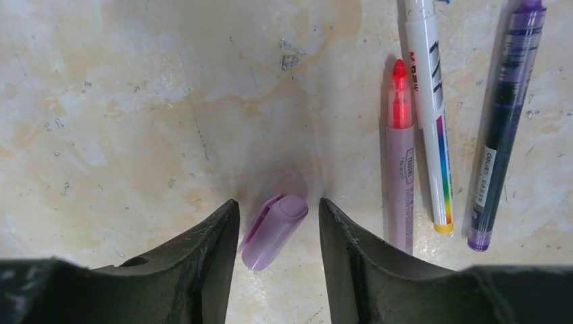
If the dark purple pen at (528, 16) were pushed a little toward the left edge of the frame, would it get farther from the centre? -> no
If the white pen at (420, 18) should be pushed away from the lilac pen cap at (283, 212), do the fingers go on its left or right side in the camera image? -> left
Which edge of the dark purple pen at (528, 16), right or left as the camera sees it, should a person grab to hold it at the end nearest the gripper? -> left
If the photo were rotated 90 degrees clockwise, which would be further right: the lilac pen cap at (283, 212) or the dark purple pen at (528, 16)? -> the dark purple pen
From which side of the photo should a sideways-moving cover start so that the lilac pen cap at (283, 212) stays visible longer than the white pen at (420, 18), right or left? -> right
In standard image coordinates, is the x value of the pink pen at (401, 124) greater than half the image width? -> yes
